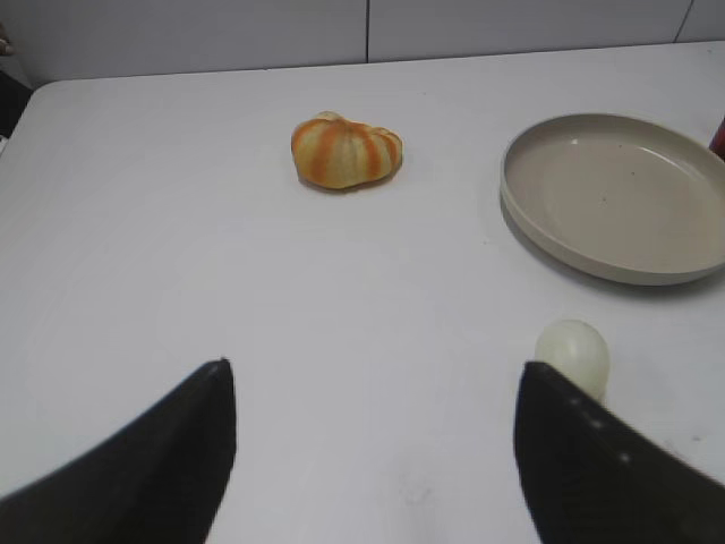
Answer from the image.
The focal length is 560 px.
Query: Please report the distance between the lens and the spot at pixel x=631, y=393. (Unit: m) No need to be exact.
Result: 0.36
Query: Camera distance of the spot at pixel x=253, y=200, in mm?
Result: 500
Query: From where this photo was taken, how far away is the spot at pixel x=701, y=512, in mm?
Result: 67
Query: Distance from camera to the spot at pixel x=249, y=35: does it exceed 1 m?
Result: no
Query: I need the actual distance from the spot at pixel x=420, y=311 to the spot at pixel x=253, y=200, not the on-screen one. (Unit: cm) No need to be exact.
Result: 19
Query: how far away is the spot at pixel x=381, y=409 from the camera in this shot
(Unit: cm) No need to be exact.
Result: 36
